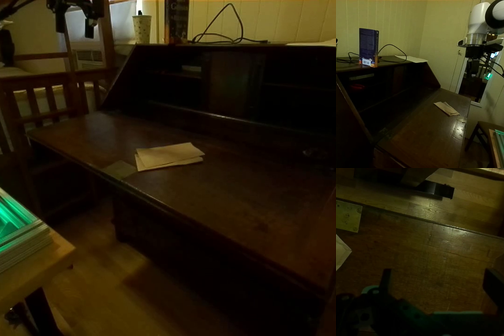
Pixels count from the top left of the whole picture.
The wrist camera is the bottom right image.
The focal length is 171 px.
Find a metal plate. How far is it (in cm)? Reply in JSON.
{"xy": [344, 215], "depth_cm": 41.8}
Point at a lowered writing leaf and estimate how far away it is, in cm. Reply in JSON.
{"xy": [452, 272], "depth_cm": 49.4}
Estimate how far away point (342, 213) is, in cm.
41.7
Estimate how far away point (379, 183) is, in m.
1.118
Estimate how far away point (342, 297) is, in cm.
10.6
